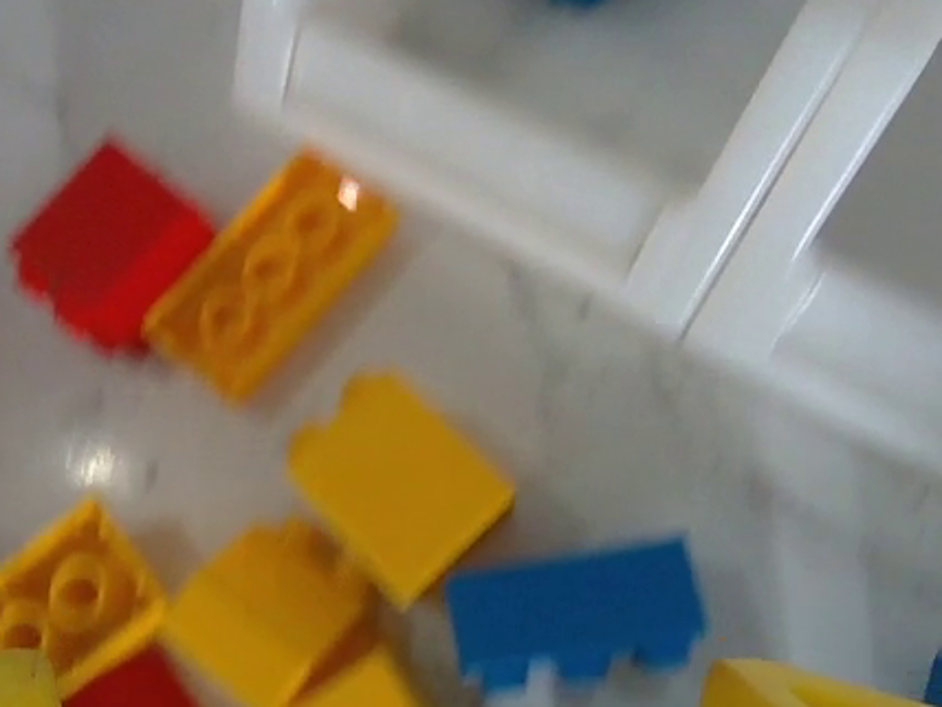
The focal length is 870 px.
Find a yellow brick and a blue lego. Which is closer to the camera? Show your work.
Yellow brick: pixel (254, 294), depth ~ 21.7 cm
Blue lego: pixel (582, 611), depth ~ 16.6 cm
Depths: 16.6 < 21.7
Closer to the camera: blue lego
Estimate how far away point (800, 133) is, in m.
0.15
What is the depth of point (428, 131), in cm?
19.1
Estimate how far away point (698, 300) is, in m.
0.17
